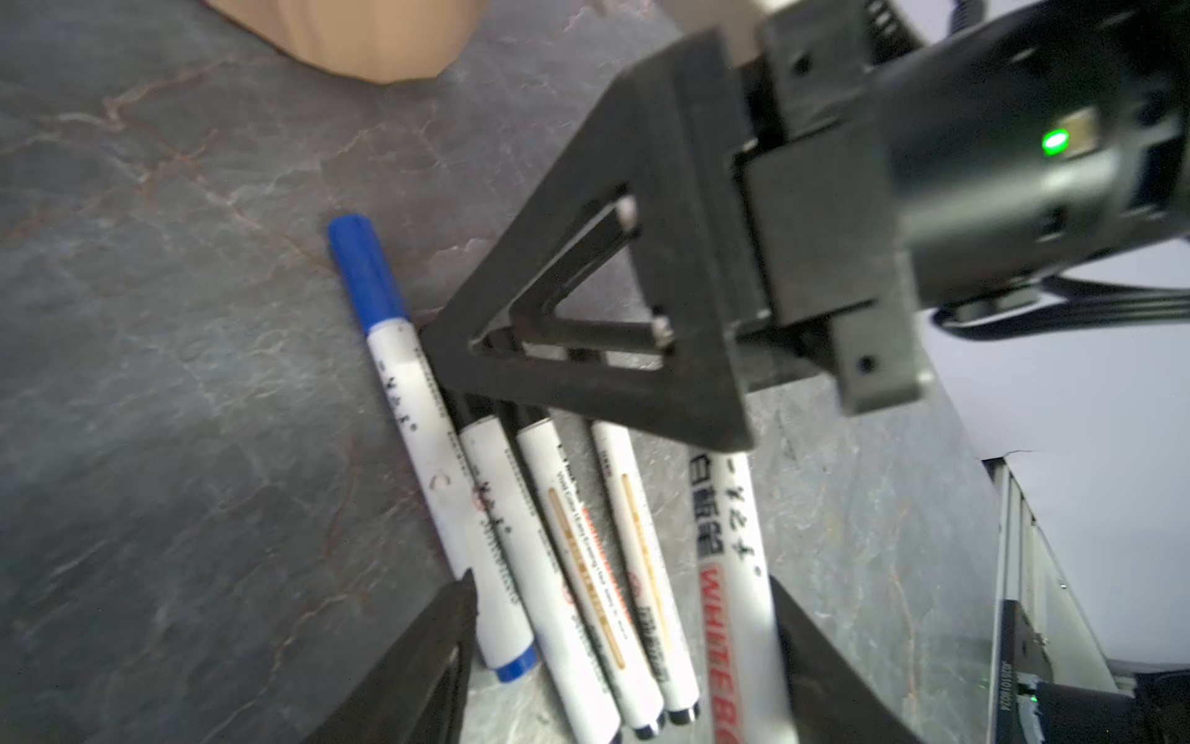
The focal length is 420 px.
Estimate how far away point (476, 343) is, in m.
0.107
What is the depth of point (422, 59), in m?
0.158
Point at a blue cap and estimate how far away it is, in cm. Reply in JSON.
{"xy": [367, 271], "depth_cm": 13.0}
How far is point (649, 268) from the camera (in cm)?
7.7
